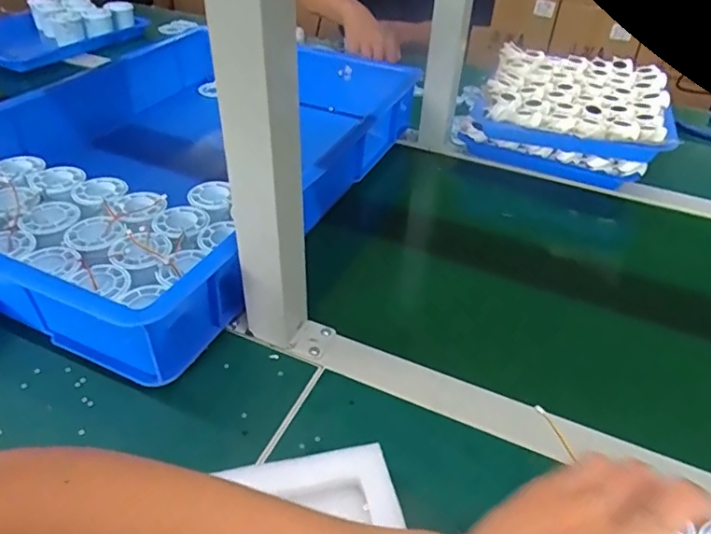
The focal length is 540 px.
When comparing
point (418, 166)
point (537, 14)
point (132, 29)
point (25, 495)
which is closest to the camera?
point (25, 495)

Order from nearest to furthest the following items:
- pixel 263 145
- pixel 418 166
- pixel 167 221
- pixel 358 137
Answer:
pixel 263 145
pixel 167 221
pixel 358 137
pixel 418 166

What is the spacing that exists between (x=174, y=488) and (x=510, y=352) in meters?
0.51

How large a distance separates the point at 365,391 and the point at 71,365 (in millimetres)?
255

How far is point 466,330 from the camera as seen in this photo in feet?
2.30

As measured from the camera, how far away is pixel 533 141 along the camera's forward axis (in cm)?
72.0

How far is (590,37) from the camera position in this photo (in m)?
1.95

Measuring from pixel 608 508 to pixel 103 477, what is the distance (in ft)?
0.79

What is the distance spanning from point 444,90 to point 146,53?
430 mm

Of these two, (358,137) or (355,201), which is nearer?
(358,137)

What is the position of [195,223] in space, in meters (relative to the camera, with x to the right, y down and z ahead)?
(-0.158, -0.043, 0.529)

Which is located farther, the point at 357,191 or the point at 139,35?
the point at 139,35

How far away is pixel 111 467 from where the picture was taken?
26.9 cm

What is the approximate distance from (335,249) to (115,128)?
384 mm

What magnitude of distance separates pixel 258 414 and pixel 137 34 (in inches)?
37.34

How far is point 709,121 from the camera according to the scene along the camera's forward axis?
876mm

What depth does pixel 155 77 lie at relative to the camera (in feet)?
2.60

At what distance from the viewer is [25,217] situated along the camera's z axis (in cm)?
52.7

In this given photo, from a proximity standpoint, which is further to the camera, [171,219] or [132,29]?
[132,29]

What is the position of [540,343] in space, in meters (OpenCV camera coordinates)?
(0.234, 0.096, 0.676)

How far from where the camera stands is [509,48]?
2.778 ft

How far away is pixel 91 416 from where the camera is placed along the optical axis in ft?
1.43

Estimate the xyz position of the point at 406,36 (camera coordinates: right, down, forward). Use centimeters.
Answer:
(9.7, -44.0, 102.5)
